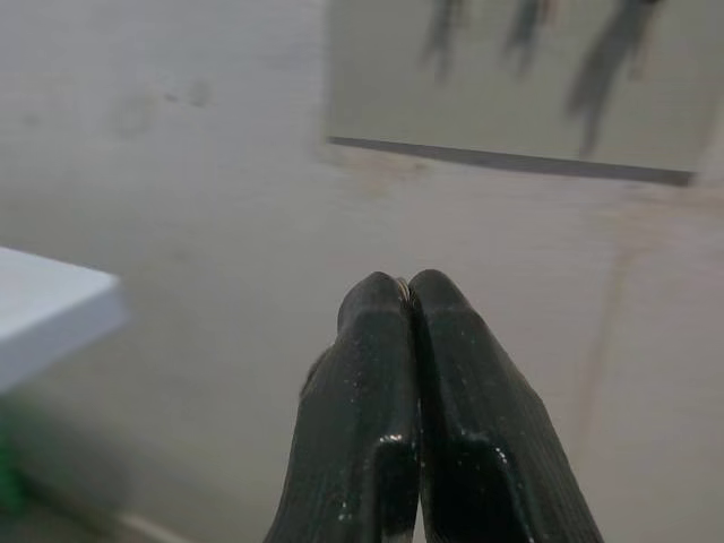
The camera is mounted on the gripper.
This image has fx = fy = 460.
**Question:** What's the distance to the surface at <537, 268> from the camera position? Report lengths in millimeters. Say it as you would aloud.
**Answer:** three hundred ninety-eight millimetres

**Question:** What distance separates the surface at <306, 147> from the surface at <515, 225>? Report lengths in millimeters. Say it as you would aloud.
**Answer:** two hundred eight millimetres

**Question:** Tell me the distance from the camera to the surface at <515, 225>. Report lengths in millimeters. Say it as you would aloud.
**Answer:** three hundred ninety-three millimetres

**Question:** What distance separates the surface at <306, 147> from the camera? Report lengths in millimeters. Say it as you would aloud.
**Answer:** four hundred forty-five millimetres

**Question:** Report the depth value at the surface at <429, 112>. Report lengths in millimeters. Say it as you would aloud.
**Answer:** three hundred eighty-five millimetres

**Question:** Work out how far the surface at <523, 270> is from the camera's viewpoint. Report lengths in millimeters. Say it as you would aloud.
**Answer:** four hundred three millimetres

**Question:** Please tell me the depth of the surface at <617, 191> as seen from the camera. Report lengths in millimeters. Say it as you would aloud.
**Answer:** three hundred fifty millimetres

**Question:** Distance of the surface at <554, 287> from the lens? Report lengths in millimeters. Say it as you would aloud.
**Answer:** three hundred ninety-seven millimetres

